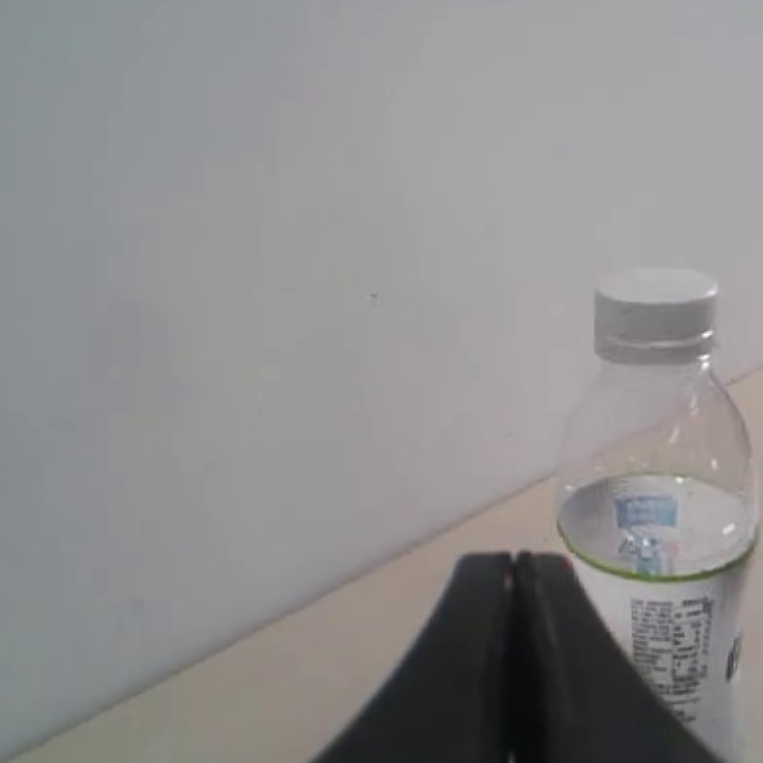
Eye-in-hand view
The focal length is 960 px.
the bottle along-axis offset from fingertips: 17.6 centimeters
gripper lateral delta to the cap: right 4.2 centimeters
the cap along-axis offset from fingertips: 18.4 centimeters
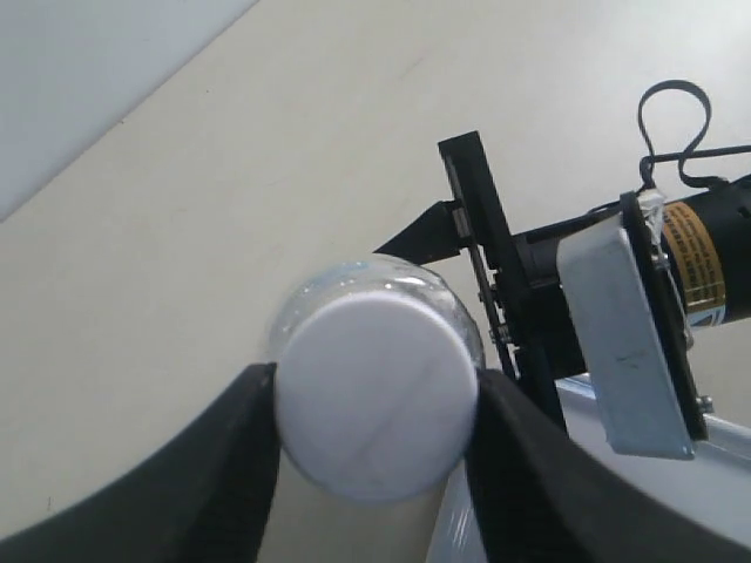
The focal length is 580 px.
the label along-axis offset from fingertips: 11.1 centimeters
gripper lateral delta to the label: right 12.3 centimeters
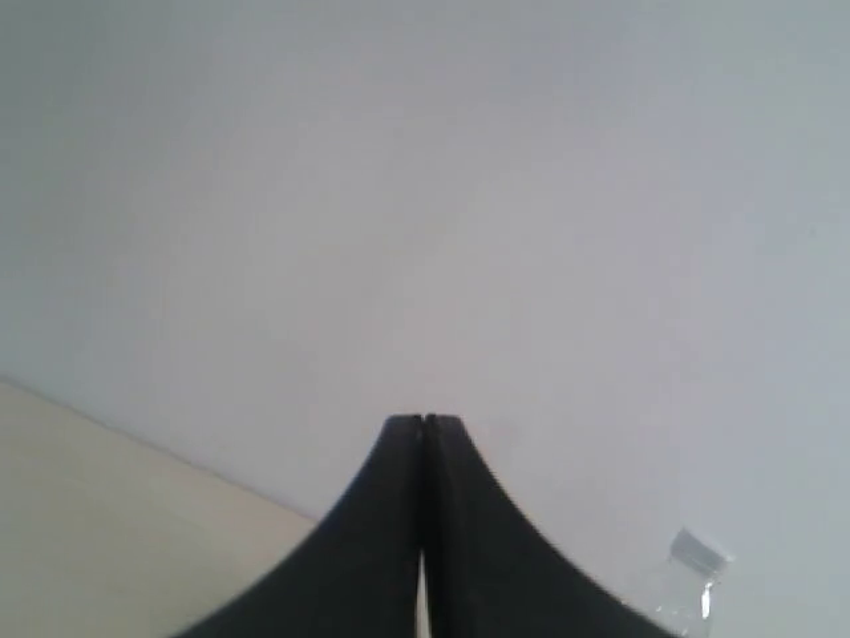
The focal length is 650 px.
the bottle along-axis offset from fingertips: 27.4 centimeters
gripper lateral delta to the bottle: right 18.2 centimeters
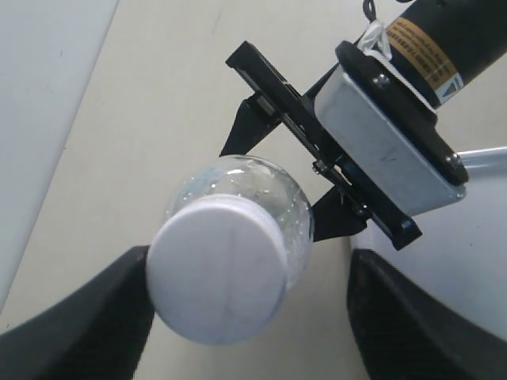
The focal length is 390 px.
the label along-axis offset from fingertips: 12.0 centimeters
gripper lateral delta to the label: right 8.2 centimeters
